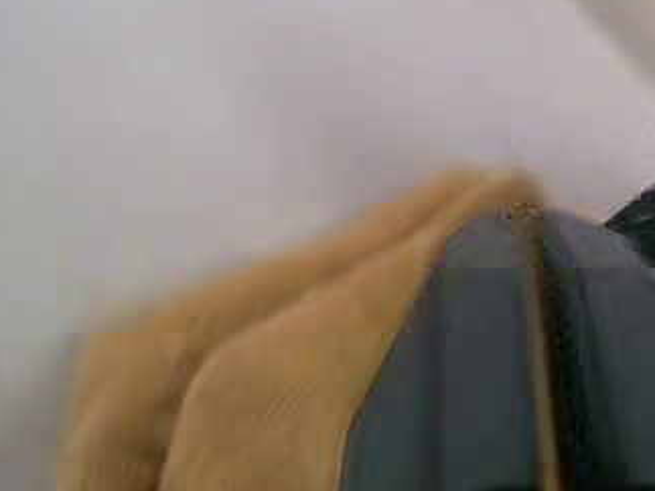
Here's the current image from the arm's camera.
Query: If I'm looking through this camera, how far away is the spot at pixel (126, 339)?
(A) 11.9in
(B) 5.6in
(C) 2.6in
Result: B
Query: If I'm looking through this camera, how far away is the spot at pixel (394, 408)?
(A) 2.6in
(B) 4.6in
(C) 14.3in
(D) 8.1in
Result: A
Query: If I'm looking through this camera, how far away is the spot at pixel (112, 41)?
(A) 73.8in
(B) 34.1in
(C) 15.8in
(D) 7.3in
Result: D
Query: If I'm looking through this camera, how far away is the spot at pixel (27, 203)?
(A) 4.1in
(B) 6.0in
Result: B
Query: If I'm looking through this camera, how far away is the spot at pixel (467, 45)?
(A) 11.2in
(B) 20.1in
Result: A
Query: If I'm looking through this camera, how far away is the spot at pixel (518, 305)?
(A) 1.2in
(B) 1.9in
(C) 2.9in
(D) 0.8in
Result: C
